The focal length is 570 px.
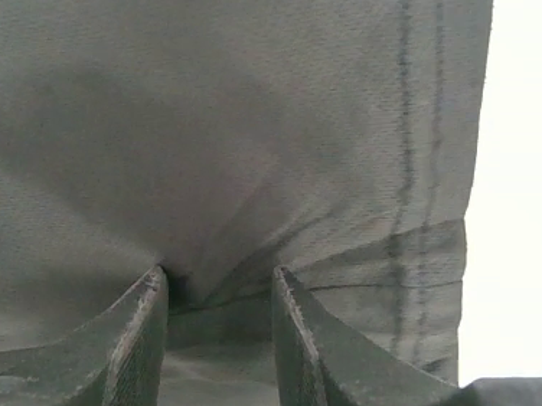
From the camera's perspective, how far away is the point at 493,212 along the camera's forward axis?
16.1cm

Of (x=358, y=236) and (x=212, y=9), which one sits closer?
(x=212, y=9)

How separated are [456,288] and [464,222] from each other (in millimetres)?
19

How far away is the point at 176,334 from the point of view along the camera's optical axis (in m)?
0.160

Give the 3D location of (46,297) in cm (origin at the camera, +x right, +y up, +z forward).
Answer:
(-6.0, -2.5, 14.6)

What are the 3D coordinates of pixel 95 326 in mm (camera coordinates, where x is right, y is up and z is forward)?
(-31, -22, 99)

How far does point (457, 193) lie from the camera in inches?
6.02

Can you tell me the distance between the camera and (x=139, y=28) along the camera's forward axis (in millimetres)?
116

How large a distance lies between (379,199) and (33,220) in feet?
0.283

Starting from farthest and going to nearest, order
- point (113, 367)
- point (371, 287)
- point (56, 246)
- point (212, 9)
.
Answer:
point (371, 287)
point (56, 246)
point (212, 9)
point (113, 367)

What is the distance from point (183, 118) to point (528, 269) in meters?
0.111

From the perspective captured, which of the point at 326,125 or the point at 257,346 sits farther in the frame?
the point at 257,346

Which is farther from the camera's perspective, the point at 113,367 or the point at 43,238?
the point at 43,238

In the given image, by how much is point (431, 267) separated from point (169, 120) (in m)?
0.081

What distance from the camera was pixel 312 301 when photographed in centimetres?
11.7

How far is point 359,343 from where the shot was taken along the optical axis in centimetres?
9.4

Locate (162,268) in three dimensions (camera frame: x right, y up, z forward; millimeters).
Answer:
(-29, -17, 147)

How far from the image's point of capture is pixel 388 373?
0.080m

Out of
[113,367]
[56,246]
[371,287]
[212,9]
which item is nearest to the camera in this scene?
[113,367]

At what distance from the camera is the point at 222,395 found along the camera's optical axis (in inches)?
6.87

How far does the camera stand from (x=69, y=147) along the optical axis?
0.128 metres

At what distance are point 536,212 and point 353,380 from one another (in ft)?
0.358

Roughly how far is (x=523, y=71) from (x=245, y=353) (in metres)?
0.107
